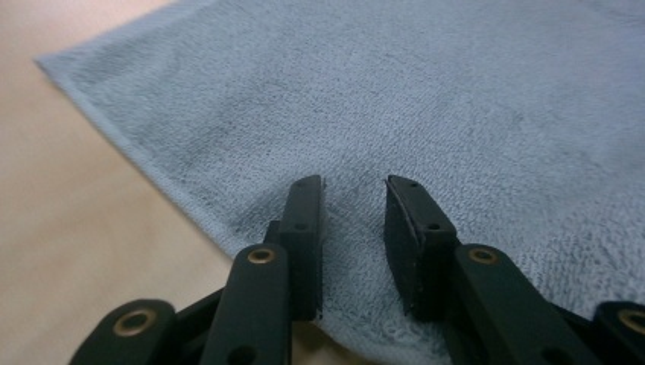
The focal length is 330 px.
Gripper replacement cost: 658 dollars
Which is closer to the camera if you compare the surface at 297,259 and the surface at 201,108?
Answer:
surface at 297,259
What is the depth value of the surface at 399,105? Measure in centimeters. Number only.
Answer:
14.6
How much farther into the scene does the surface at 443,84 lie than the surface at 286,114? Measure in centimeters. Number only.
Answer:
3.2
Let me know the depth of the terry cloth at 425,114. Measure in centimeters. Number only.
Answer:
14.4
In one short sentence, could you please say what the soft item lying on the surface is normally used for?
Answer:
It is normally used for drying or wiping things.
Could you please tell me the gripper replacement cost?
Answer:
658 dollars
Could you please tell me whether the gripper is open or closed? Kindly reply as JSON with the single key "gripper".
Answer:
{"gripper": "open"}
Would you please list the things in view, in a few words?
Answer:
Blue-grey towel, light wooden surface, black gripper
